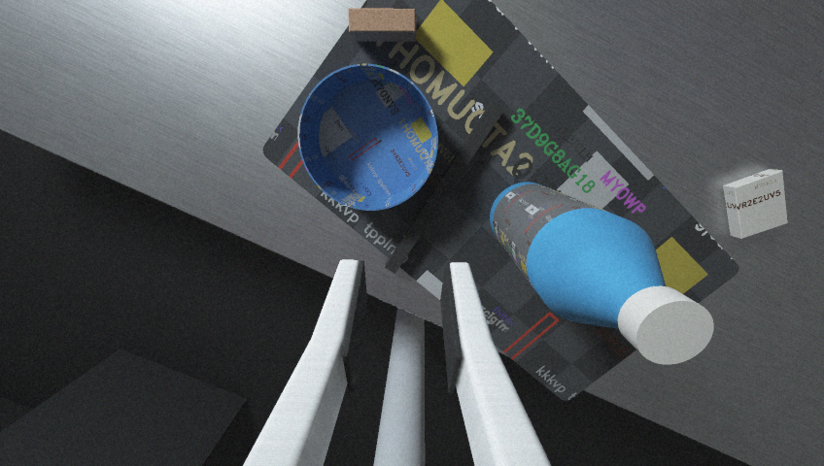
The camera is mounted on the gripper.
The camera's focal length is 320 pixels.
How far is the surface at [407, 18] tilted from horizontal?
~0°.
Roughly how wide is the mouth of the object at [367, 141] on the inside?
~4.5 inches.
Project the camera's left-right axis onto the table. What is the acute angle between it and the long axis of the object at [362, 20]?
~1°.
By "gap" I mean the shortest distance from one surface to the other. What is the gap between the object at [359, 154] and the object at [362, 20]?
~1.1 inches.
